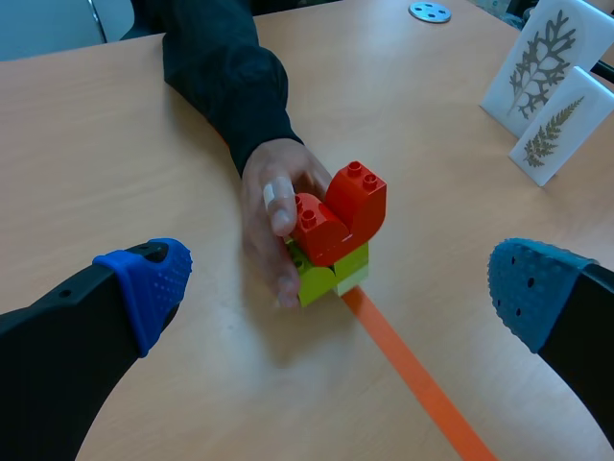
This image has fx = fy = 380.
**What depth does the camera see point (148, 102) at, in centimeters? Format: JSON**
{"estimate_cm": 42.4}

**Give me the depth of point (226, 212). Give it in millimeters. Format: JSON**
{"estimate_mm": 347}

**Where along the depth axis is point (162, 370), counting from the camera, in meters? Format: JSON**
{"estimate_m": 0.263}

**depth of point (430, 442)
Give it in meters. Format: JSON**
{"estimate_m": 0.253}

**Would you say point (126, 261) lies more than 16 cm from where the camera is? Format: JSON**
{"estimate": false}

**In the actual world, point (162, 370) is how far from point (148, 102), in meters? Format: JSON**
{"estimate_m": 0.305}

